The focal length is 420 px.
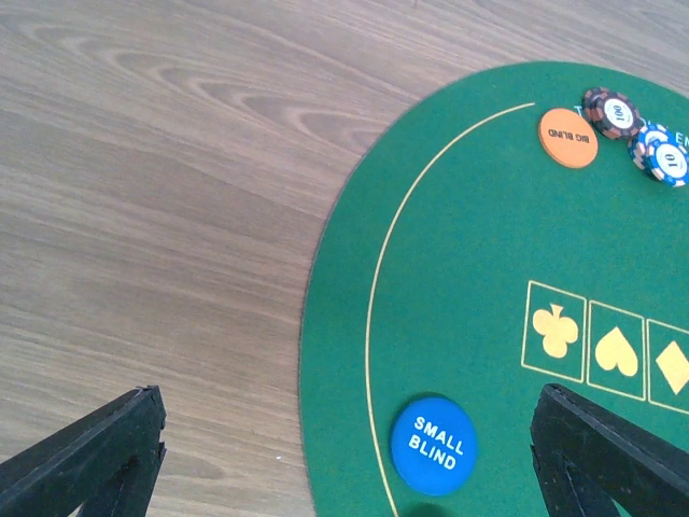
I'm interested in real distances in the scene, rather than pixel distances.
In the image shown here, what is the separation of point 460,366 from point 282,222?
132mm

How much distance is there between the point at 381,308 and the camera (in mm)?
241

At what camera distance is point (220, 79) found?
0.870 ft

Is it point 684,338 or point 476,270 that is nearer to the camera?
point 476,270

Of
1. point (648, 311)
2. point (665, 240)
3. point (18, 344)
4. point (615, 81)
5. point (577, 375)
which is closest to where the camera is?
point (18, 344)

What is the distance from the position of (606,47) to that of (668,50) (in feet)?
0.226

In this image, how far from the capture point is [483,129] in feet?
0.979

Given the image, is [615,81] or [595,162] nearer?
[595,162]

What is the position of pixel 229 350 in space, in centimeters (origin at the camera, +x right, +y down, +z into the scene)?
(-5.9, 4.5, 21.9)

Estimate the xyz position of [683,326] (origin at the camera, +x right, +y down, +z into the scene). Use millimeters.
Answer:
(234, 44, 287)

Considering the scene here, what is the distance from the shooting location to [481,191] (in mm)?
282

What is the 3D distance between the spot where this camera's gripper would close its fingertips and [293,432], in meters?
0.132

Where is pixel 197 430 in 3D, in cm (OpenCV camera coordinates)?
(-7.1, 8.1, 20.4)

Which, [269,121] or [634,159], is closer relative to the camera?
[269,121]

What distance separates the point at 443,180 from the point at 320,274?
0.348ft

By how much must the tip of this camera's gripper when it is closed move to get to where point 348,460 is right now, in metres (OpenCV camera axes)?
(0.002, 0.066, 0.118)

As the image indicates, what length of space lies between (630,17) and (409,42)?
0.231 metres

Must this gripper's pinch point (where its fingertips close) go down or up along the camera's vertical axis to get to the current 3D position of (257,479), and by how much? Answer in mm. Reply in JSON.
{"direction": "down", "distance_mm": 71}

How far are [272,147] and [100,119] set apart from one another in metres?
0.099

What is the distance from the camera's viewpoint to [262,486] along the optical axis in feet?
0.667

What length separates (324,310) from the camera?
0.234 meters

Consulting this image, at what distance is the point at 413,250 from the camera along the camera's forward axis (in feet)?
0.844

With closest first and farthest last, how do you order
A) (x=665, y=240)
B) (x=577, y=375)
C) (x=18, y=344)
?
1. (x=18, y=344)
2. (x=577, y=375)
3. (x=665, y=240)

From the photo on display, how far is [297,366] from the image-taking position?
22.4cm

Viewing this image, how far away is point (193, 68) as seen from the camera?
0.263 metres

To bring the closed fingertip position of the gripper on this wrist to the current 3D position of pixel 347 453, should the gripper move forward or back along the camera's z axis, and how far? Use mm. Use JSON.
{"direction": "forward", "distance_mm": 119}

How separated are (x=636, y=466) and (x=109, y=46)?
12.33 inches
